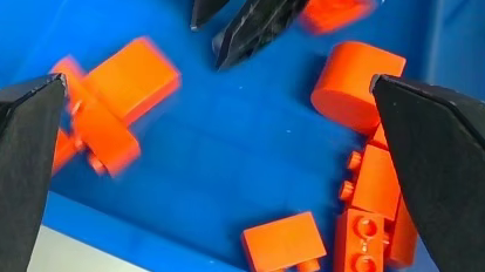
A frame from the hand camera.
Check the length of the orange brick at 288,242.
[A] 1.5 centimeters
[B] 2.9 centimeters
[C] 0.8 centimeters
B
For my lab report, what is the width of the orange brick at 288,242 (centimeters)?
1.7 centimeters.
